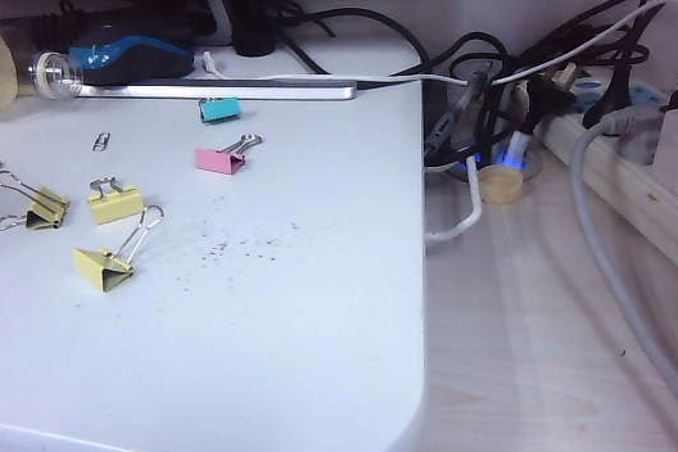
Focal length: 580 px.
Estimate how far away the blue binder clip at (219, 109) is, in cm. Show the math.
Actual size ≈ 2.6 cm
Endpoints: (201, 111), (239, 108)
Size in the image = √((239 − 201)² + (111 − 108)²) = 38 px
Depth = focal length × actual size / size in the image = 580 × 2.6 / 38 = 39.7 cm
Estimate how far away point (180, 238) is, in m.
0.293
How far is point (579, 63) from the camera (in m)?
0.486
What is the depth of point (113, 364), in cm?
22.6
